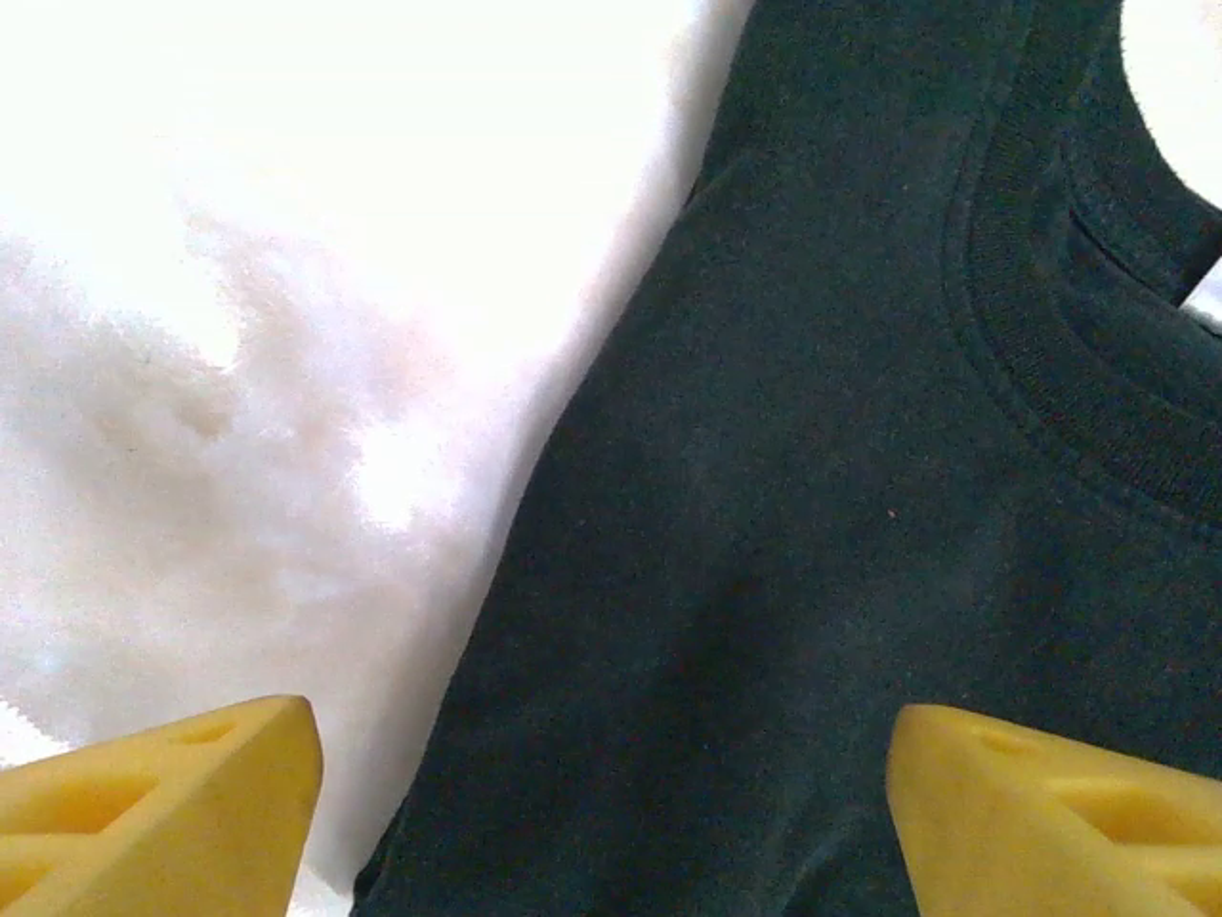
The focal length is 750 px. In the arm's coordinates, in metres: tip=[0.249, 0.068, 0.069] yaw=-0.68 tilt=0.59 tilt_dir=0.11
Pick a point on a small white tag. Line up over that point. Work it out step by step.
Small white tag: at (1203, 304)
Spot straight below the gripper: (481, 629)
Offset right in the picture: about 0.202 m
Offset up in the picture: about 0.075 m
Picture right, in the arm's axes = (cos(yaw), sin(yaw)) = (cos(-0.68), sin(-0.68)) = (0.778, -0.629)
Picture up, in the arm's axes = (-sin(yaw), cos(yaw)) = (0.629, 0.778)
Move = offset right * picture right + offset up * picture up = 0.202 * (0.778, -0.629) + 0.075 * (0.629, 0.778) = (0.204, -0.069) m
Goal = tip + move = (0.249, 0.068) + (0.204, -0.069) = (0.453, -0.001) m
Length of the move = sqrt(0.204^2 + (-0.069)^2) = 0.215 m
Lined up before the move (within 0.02 m)? 0.215 >= 0.02, so no
